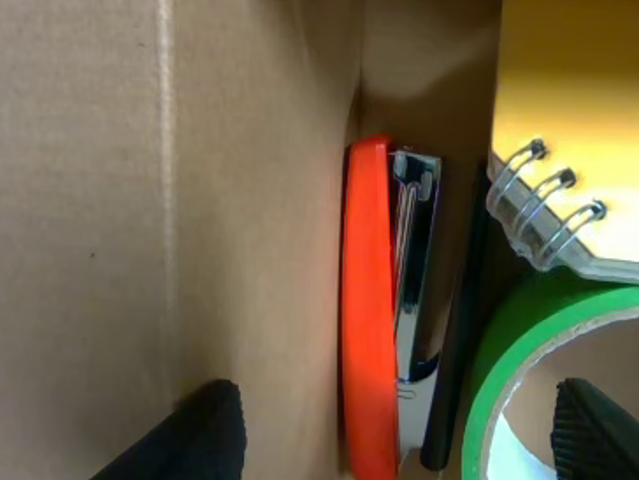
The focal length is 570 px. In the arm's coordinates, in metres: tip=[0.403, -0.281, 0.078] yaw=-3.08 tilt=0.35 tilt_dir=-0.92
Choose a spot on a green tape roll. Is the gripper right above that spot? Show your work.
Green tape roll: pixel (557, 308)
Spot straight below the gripper: (449, 281)
Error right in the image ≈ 0.028 m
Error up in the image ≈ 0.007 m, after correcting for the viewing angle (in raw pixels, the point is below the landing spot)
Image right, in the arm's axes = (cos(yaw), sin(yaw)) = (cos(-3.08), sin(-3.08)) = (-0.998, -0.062)
Image up, in the arm's axes = (-sin(yaw), cos(yaw)) = (0.062, -0.998)
Move = error right × image right + error up × image up = 0.028 × (-0.998, -0.062) + 0.007 × (0.062, -0.998) = (-0.028, -0.009) m
New position = tip + move = (0.403, -0.281) + (-0.028, -0.009) = (0.375, -0.290) m
Distance to move = √((-0.028)² + (-0.009)²) = 0.029 m
Lined up (within 0.02 m)? 0.029 ≥ 0.02, so no
